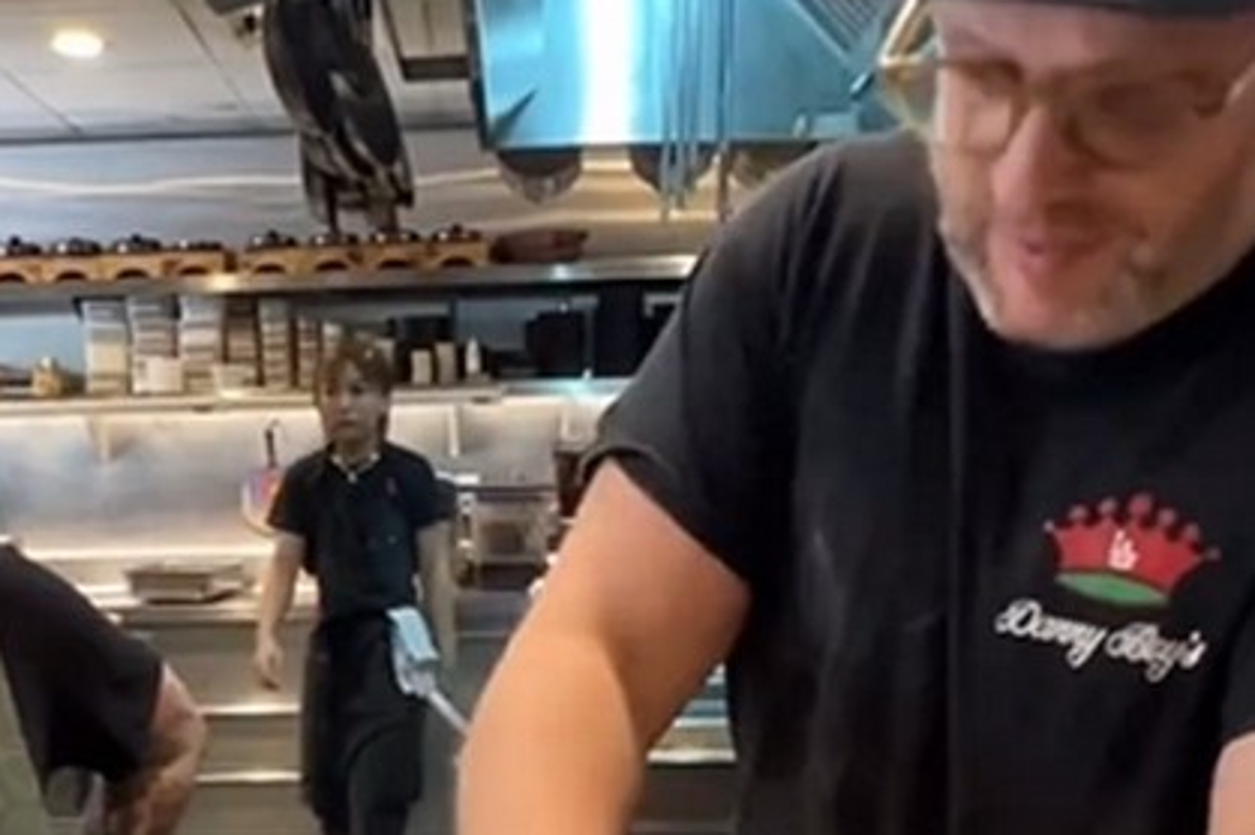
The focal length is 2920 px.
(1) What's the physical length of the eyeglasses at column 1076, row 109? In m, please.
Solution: 0.161 m.
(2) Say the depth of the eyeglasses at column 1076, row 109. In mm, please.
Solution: 1247 mm.
